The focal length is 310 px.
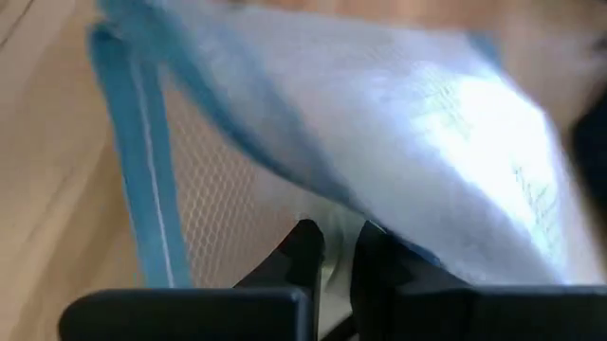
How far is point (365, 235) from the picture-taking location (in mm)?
82

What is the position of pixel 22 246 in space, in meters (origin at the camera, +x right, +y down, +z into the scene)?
(-0.119, 0.032, 0.128)

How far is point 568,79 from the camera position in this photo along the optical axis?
23.2cm

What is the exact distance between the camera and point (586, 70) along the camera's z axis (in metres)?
0.239

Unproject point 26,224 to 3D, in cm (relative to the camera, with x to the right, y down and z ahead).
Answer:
(-11.9, 2.3, 13.0)

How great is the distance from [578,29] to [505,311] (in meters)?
0.322

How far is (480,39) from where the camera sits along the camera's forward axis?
0.222m

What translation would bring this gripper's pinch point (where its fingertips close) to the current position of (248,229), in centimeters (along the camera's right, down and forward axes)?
(-3.9, 1.1, 4.5)

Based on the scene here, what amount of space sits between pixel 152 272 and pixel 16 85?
108 mm

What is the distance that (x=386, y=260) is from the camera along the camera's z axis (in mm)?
68

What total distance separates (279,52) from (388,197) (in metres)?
0.106

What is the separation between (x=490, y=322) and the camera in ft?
0.118

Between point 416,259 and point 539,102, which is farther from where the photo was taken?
point 539,102

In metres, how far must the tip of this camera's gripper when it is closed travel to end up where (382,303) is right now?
0.046

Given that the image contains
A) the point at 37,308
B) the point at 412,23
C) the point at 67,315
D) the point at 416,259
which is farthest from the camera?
the point at 412,23

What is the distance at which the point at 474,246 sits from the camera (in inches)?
4.52

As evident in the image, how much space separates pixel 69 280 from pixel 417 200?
0.146 m

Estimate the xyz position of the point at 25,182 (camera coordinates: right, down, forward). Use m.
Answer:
(-0.123, 0.005, 0.134)

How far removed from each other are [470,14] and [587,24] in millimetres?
115

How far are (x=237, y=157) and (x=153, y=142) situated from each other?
0.042 meters

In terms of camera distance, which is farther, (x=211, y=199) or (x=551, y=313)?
(x=211, y=199)

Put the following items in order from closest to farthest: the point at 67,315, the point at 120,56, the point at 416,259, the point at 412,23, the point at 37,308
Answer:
the point at 67,315 < the point at 416,259 < the point at 37,308 < the point at 120,56 < the point at 412,23

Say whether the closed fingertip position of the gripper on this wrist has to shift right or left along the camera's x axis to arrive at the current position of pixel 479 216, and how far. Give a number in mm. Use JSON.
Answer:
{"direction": "right", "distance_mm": 56}

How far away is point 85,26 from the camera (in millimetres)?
158

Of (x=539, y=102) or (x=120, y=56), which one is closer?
(x=120, y=56)

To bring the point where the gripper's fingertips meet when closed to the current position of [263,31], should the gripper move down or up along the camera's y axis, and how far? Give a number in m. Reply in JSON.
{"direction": "up", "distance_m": 0.099}

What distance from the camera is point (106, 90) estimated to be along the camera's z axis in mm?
154
